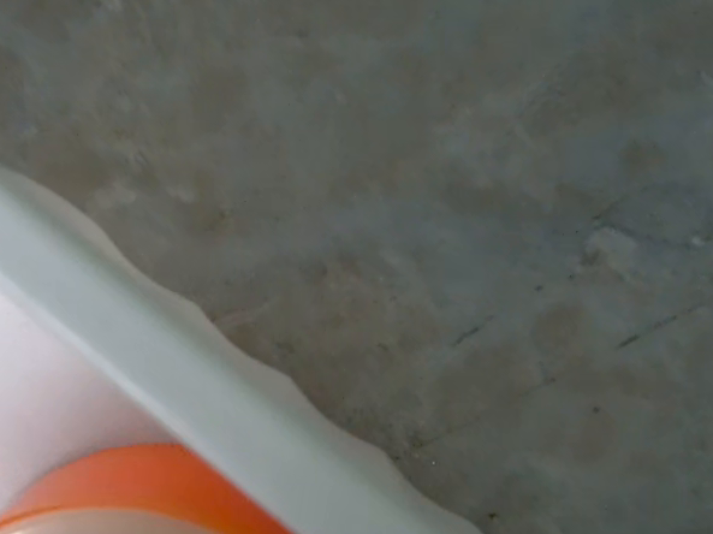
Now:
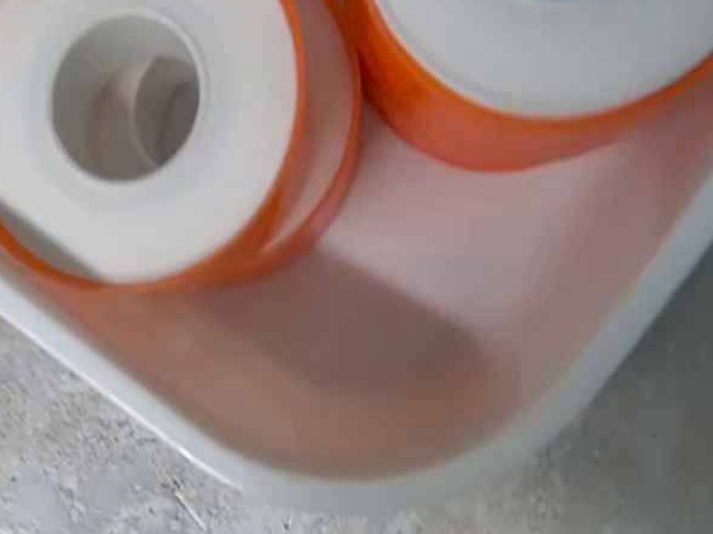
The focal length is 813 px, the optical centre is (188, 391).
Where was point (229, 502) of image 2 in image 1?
out of view
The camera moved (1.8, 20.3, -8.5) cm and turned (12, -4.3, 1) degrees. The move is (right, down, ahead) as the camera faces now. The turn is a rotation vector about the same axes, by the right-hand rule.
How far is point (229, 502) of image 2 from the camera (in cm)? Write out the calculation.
Match in image 1: out of view, so can't triangulate
Estimated depth ≈ 20.6 cm
